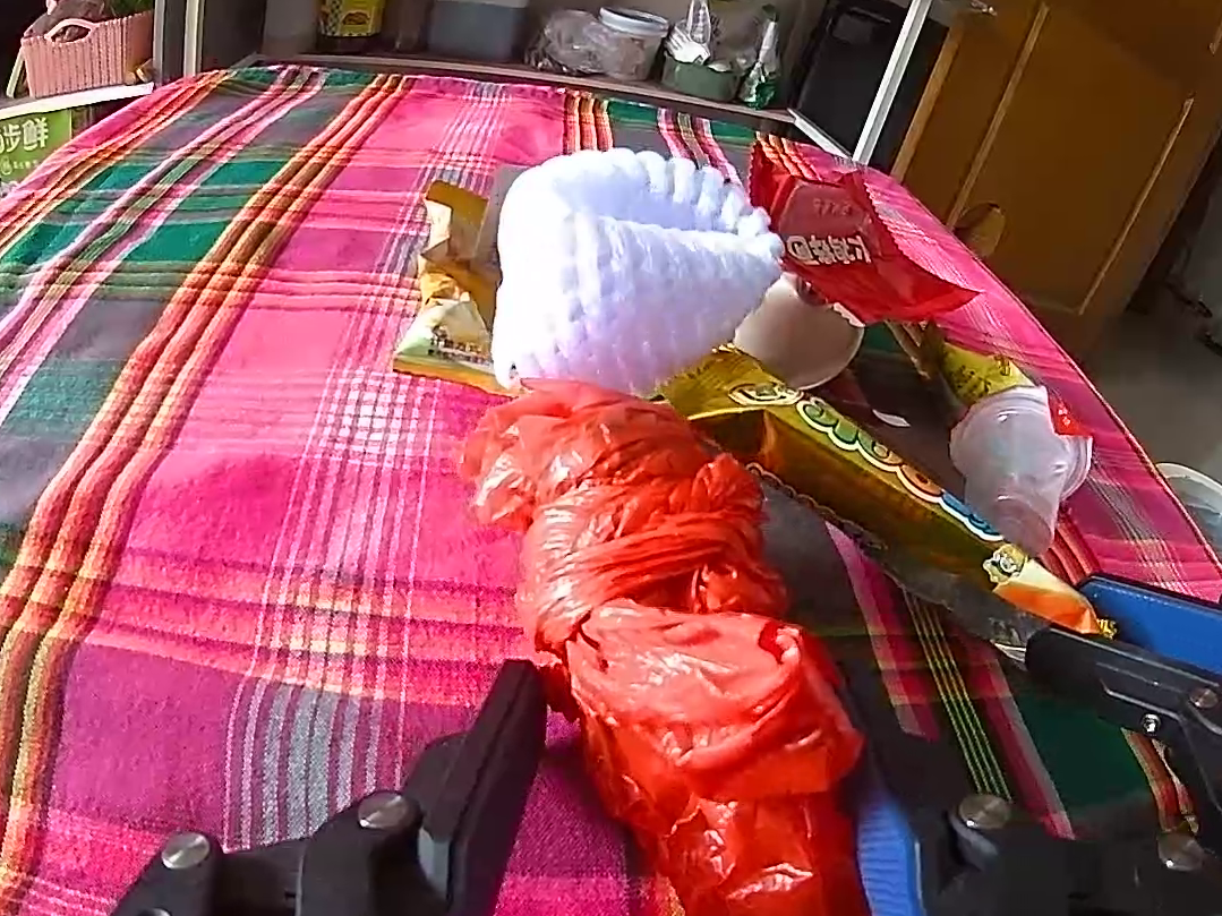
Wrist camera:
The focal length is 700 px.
If the only one of the yellow wrapper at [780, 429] and the red packet at [837, 240] left unmoved is the one nearest the lens, is the red packet at [837, 240] left unmoved?
Answer:
no
If a second camera were placed far out along the first camera's view direction, facing back at it, which object would it see as more distant, the yellow wrapper or the red packet at [837, 240]?
Answer:
the yellow wrapper
If this picture were rotated 90 degrees counterclockwise, which of the red packet at [837, 240] or the yellow wrapper would be further left?
Answer:
the red packet
